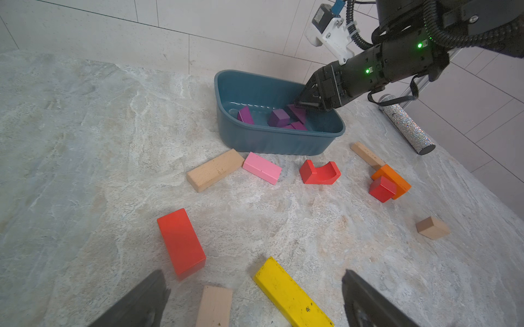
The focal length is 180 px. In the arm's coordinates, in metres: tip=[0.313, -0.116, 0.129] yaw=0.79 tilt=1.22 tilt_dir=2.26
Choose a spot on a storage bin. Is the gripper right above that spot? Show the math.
Storage bin: at (270, 139)
Spot straight below the gripper: (226, 304)
Gap right in the picture ≈ 0.048 m
Gap up in the picture ≈ 0.222 m
Picture right, in the arm's axes = (cos(yaw), sin(yaw)) = (cos(0.79), sin(0.79)) = (0.704, 0.710)
Picture up, in the arm's axes = (-sin(yaw), cos(yaw)) = (-0.710, 0.704)
Move = gap right · picture right + gap up · picture up = 0.048 · (0.704, 0.710) + 0.222 · (-0.710, 0.704) = (-0.124, 0.190) m
Target = tip + move = (0.313, -0.116) + (-0.124, 0.190) = (0.189, 0.074) m
Length of the move = √((-0.124)² + 0.190²) = 0.227 m
Lined up (within 0.02 m)? 0.227 ≥ 0.02, so no
